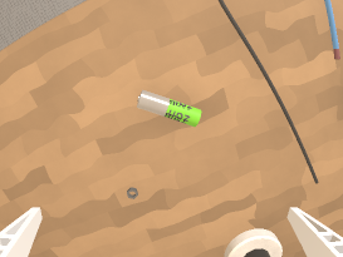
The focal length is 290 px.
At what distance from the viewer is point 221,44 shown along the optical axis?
0.326 metres

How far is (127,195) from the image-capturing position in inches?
14.26

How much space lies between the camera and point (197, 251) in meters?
0.404

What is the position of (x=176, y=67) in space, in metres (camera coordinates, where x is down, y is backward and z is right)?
(-0.070, -0.330, 0.006)

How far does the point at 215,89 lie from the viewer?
0.341m

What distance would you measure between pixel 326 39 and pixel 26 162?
1.353 feet

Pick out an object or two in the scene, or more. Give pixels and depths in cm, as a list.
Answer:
- battery (169, 108): 32.1 cm
- pen (328, 7): 31.3 cm

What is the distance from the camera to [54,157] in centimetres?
34.8

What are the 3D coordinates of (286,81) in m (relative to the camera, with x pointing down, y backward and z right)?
(-0.061, -0.343, 0.141)

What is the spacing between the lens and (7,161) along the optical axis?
343 mm

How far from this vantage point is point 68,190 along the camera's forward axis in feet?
1.188

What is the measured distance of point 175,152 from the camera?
358mm
